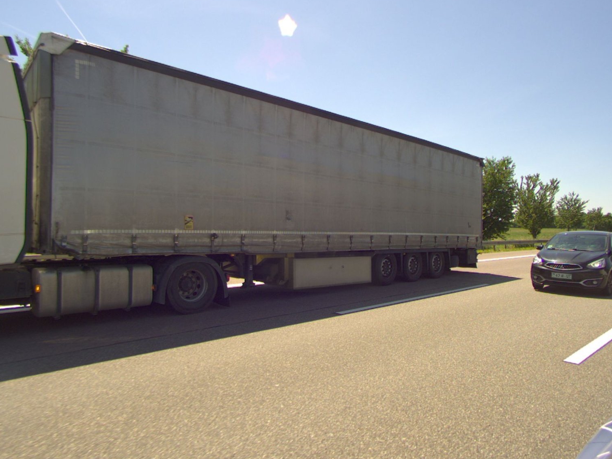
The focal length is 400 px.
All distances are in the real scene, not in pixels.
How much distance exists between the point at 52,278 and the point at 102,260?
189 cm

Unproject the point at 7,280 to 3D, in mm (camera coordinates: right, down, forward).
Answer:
(-3999, 657, 5257)

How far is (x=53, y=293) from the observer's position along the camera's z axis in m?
5.64

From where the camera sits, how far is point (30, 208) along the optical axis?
536cm

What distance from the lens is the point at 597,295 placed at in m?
9.30

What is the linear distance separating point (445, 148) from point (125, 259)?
32.2 feet

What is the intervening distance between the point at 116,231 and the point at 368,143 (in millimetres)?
6424

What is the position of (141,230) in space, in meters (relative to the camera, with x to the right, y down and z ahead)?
(-2.62, 0.01, 6.32)

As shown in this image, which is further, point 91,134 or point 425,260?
point 425,260

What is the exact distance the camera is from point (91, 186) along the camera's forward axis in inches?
231

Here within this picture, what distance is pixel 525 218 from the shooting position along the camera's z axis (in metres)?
51.2

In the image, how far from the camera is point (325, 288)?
32.7 ft

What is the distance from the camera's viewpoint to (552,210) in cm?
5010

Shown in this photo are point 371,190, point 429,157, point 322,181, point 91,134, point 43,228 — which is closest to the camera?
point 43,228

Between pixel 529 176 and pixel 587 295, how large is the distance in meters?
48.4

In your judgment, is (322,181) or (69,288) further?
(322,181)

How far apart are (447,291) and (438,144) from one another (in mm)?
4967

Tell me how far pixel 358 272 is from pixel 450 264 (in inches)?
189

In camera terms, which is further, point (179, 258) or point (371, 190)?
point (371, 190)

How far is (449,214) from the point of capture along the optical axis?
12.9 m

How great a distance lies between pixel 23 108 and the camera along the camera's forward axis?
17.5 feet

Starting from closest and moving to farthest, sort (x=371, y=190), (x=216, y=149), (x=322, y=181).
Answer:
(x=216, y=149)
(x=322, y=181)
(x=371, y=190)

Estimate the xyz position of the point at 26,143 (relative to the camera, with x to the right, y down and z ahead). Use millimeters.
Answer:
(-3808, -1125, 5353)
